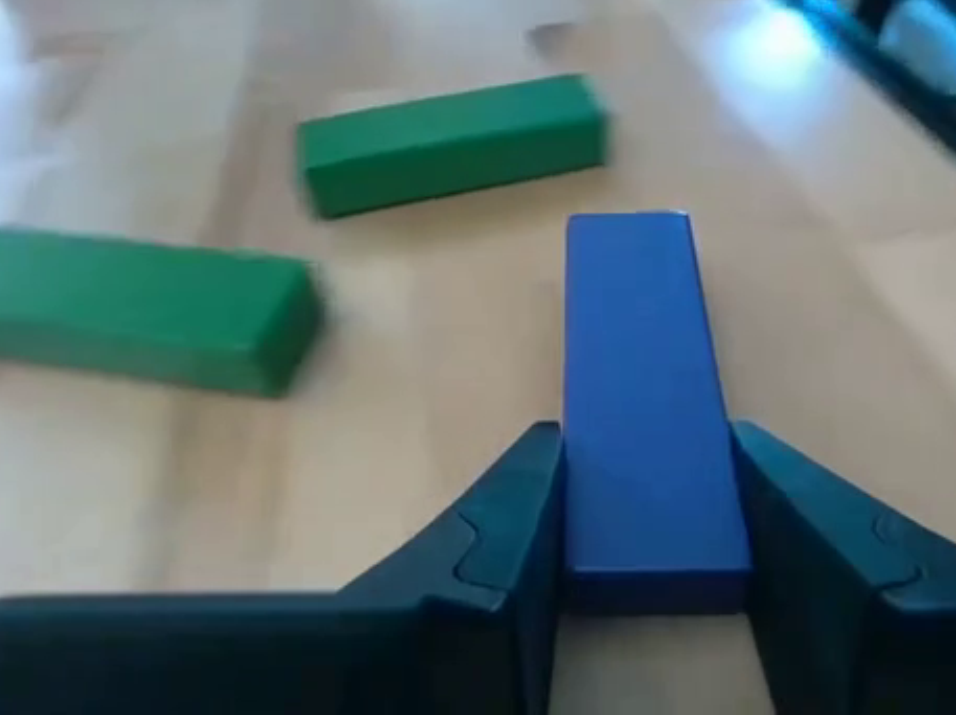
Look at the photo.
[request] What is the maximum extent of the teal block near column 408, row 151, in mm? Tell me briefly.
[reply] Maybe 63mm.
[request] Determine whether the long blue block near column 655, row 527 is wider than 10mm. Yes or no?
[reply] Yes
